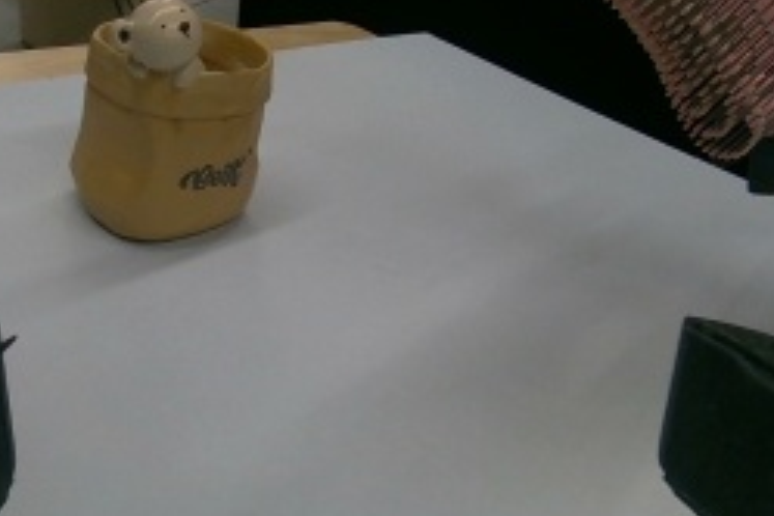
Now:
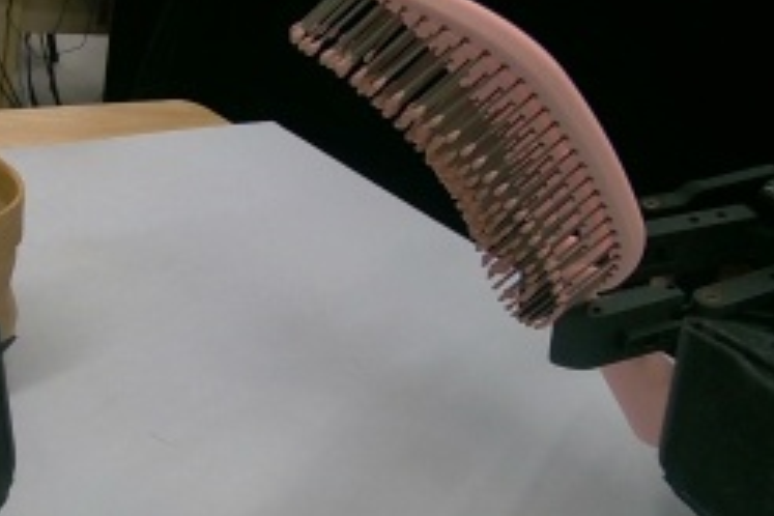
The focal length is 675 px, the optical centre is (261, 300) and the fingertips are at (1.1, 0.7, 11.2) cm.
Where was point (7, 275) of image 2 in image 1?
[258, 129]
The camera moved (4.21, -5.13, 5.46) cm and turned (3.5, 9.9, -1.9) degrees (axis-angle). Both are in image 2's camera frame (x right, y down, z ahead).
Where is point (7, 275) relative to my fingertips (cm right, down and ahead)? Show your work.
Same point in image 1: (258, 129)
Lens distortion: small
With the camera's turn undone = (258, 129) rotated by (-3.5, -9.9, 1.9) degrees = (146, 168)
Shift in x = 146 − 7 = 139 px
Pixels from centre = 146 − 261 = -115 px
Depth = (focal length × move right − pixels from centre × move ahead) / shift = (675 × 4.21 − (-115) × 5.46) / 139 = (2841.75 − (-627.9)) / 139 = 3469.65 / 139 = 25.0 cm
Right of the camera = (x − centre x) × depth / focal length = (7 − 261) × 25.0 / 675 = -9.4 cm
Down from the camera = (y − centre y) × depth / focal length = (275 − 300) × 25.0 / 675 = -0.9 cm
Offset = (right, down, depth) − fingertips = (-9.4, -0.9, 25.0) − (1.1, 0.7, 11.2) = (-10.5, -1.6, 13.8) cm
Between the fingers? no
